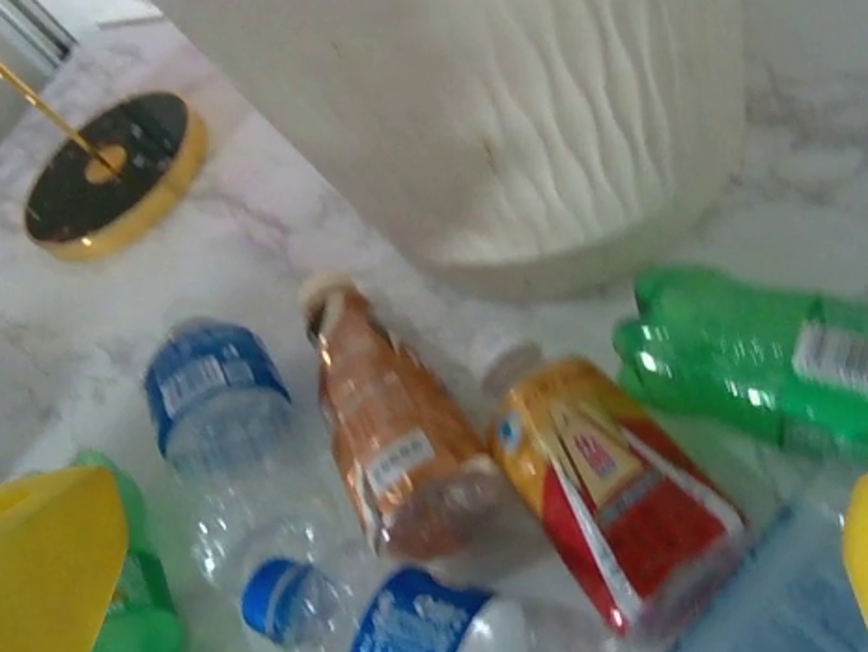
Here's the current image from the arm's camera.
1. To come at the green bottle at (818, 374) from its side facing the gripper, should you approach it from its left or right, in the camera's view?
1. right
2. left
2
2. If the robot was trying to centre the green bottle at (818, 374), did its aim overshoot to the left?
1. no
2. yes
2
